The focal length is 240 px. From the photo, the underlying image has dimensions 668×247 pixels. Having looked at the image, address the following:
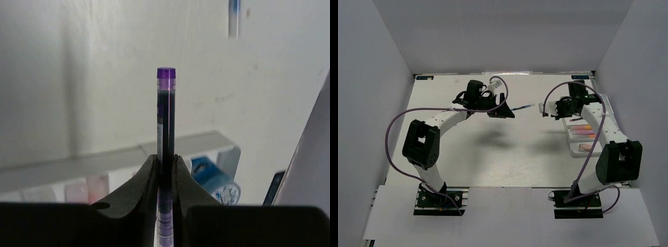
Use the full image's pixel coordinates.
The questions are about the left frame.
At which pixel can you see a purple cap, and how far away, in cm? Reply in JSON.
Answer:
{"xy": [167, 74], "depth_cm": 12.5}

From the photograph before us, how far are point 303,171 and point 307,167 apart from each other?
0.015 metres

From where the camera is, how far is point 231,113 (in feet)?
1.167

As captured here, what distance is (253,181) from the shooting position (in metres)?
0.464

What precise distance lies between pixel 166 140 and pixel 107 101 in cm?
15.0

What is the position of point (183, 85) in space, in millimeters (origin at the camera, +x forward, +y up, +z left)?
(299, 47, -23)

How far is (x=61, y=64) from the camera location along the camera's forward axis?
0.757ft

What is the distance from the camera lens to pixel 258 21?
307mm

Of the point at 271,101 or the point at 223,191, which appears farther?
the point at 271,101

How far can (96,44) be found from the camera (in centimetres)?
23.7

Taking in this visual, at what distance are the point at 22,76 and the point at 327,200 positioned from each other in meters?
0.551

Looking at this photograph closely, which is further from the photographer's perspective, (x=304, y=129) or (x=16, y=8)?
(x=304, y=129)

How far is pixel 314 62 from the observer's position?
390 mm

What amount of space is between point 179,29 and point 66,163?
0.189 meters

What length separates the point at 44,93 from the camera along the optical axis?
0.772 ft

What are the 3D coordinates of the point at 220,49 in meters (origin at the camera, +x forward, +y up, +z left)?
(0.300, 0.091, -0.069)

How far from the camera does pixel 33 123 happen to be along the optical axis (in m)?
0.242
